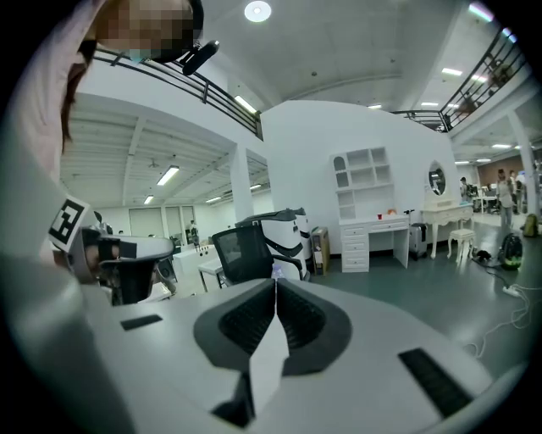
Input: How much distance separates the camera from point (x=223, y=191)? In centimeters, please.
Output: Maybe 477 cm.
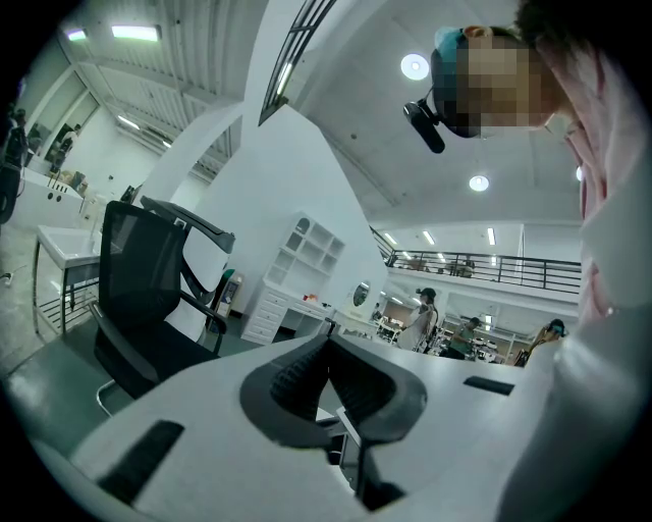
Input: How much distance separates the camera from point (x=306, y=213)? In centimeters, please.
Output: Maybe 224 cm.
